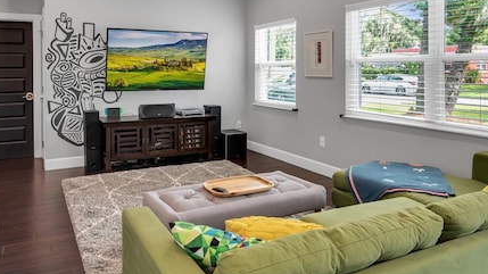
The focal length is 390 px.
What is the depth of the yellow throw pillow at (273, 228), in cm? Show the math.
Edges: (224, 228), (322, 228)
True size ~ 38.2 cm
Size in pixels = 322 - 224 = 98 px
Distance from the camera = focal length * true size / size in pixels = 390 * 38.2 / 98 = 152.0 cm
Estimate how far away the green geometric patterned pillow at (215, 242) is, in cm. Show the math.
Edges: (172, 223), (257, 243)
True size ~ 30.0 cm
Size in pixels = sqrt((257 - 172)**2 + (243 - 223)**2) = 87 px
Distance from the camera = focal length * true size / size in pixels = 390 * 30.0 / 87 = 134.5 cm
